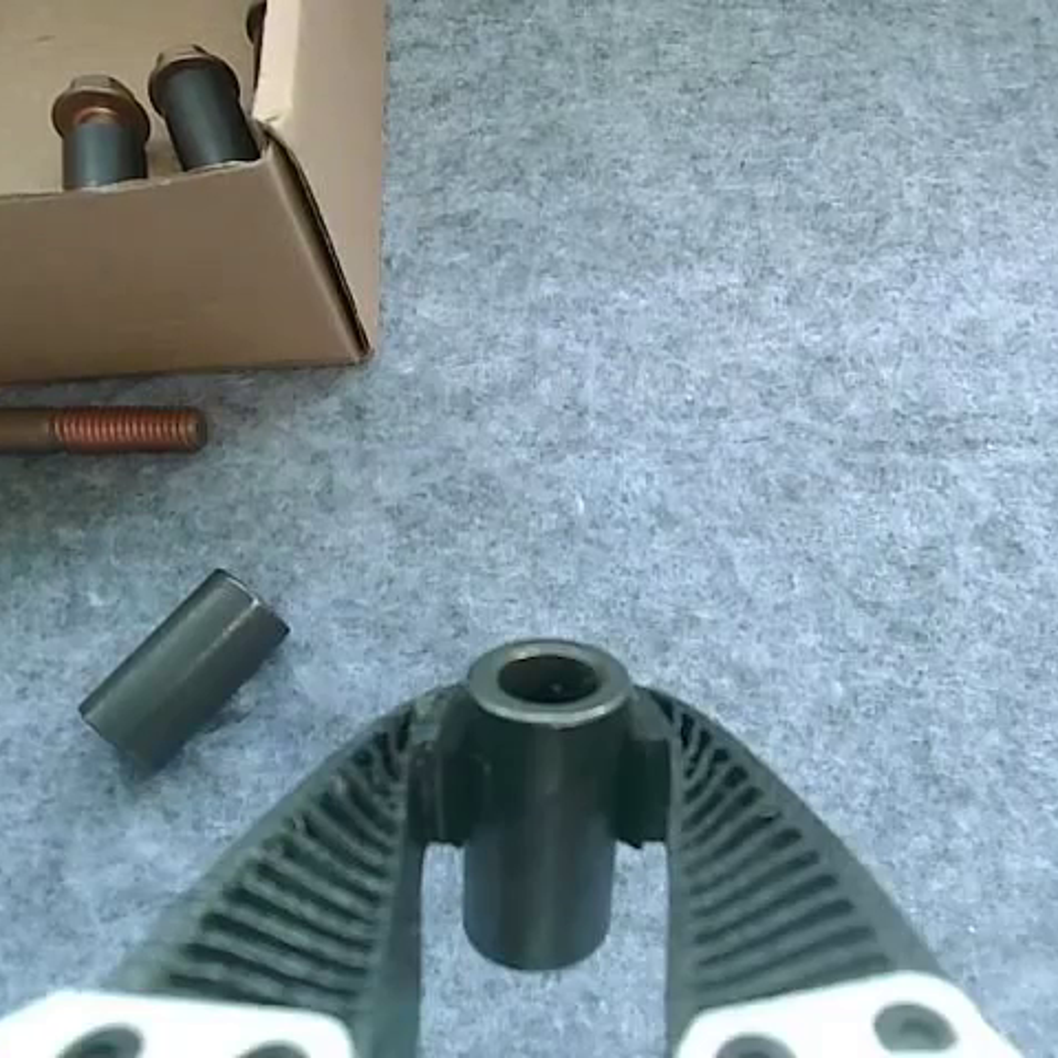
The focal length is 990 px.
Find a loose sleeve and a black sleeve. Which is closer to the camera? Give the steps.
Loose sleeve: at (186, 664), depth ≈ 17.8 cm
Black sleeve: at (534, 816), depth ≈ 11.0 cm
Comparison: 11.0 < 17.8
Closer to the camera: black sleeve
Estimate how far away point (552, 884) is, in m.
0.115
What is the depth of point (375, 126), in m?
0.229
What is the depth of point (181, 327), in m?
0.196
